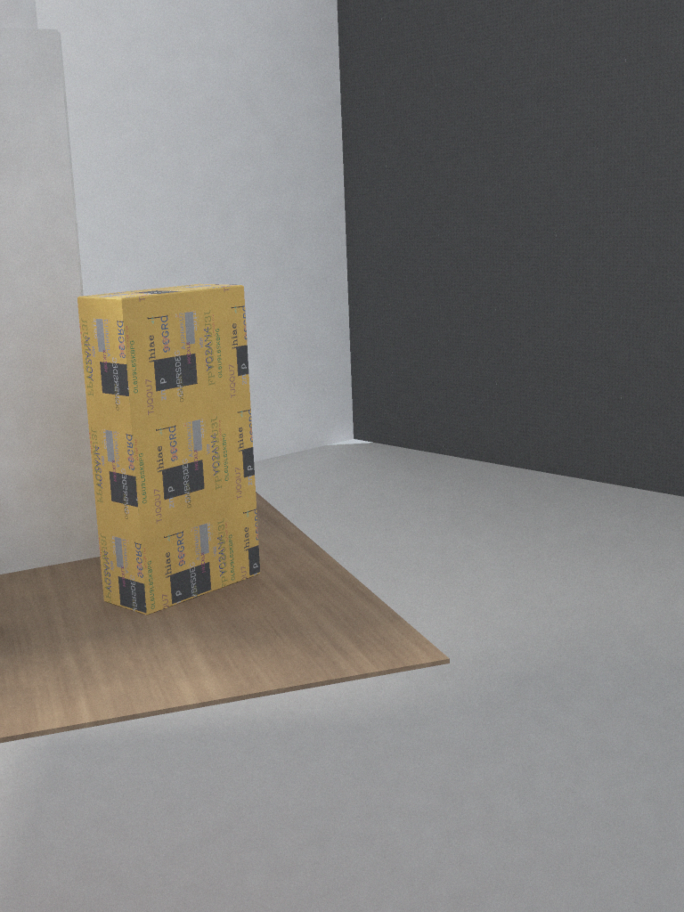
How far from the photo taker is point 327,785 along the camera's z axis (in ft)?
7.438

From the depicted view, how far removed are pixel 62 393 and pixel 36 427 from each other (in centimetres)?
2.7

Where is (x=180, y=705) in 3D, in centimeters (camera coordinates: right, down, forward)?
(-7.4, 11.4, 52.3)

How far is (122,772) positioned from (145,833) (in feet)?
0.829

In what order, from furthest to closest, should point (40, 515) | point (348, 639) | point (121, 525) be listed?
point (40, 515), point (121, 525), point (348, 639)

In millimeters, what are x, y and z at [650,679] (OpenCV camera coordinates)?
(725, 526, 2697)

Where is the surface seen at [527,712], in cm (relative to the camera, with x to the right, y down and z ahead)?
(41.4, 57.0, 255.6)

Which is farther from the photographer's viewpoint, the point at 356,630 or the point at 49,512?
the point at 49,512

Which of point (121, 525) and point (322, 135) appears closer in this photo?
point (121, 525)

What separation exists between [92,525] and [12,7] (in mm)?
805

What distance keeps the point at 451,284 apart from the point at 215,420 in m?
4.367

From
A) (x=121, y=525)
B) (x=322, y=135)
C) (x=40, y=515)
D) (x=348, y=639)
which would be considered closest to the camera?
(x=348, y=639)

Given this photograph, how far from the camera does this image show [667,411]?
14.020 ft

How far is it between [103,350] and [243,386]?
3.59 inches

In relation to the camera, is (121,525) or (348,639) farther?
(121,525)

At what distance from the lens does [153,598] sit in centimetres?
64.2

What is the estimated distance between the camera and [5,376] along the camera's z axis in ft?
2.315

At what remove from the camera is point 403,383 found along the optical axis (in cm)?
525.2

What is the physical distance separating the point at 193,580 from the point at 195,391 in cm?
10.9

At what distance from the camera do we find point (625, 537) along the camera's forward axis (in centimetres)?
381.3

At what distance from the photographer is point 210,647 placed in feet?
1.941

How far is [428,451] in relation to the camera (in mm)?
5212

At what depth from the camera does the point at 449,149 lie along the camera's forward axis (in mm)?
4814
